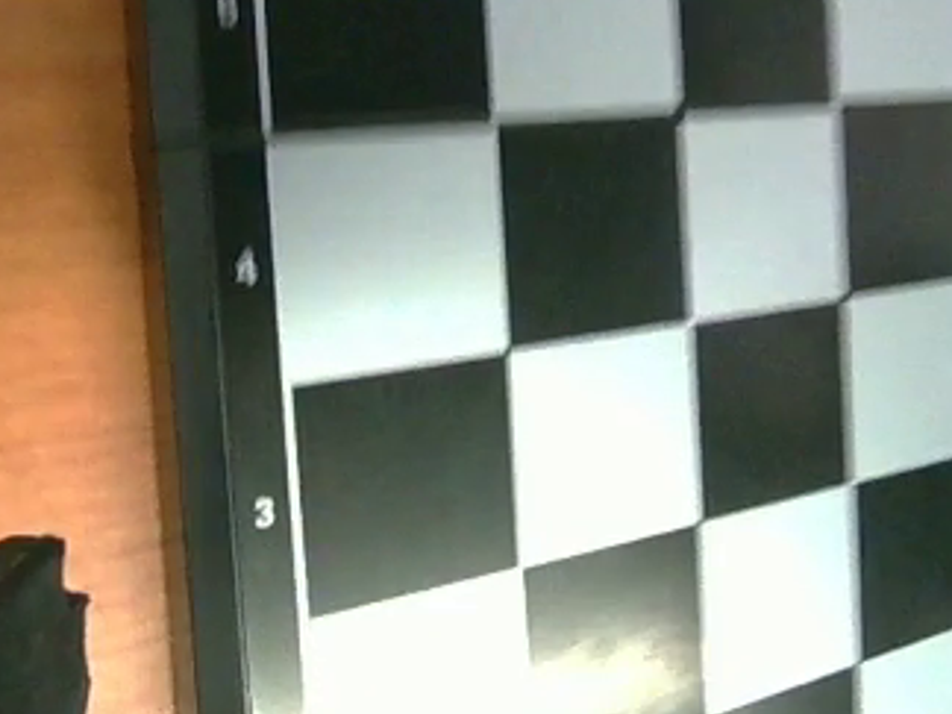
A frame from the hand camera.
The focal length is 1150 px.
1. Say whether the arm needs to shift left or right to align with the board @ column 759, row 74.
Right.
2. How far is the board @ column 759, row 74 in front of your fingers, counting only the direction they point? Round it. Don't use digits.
Ten centimetres.
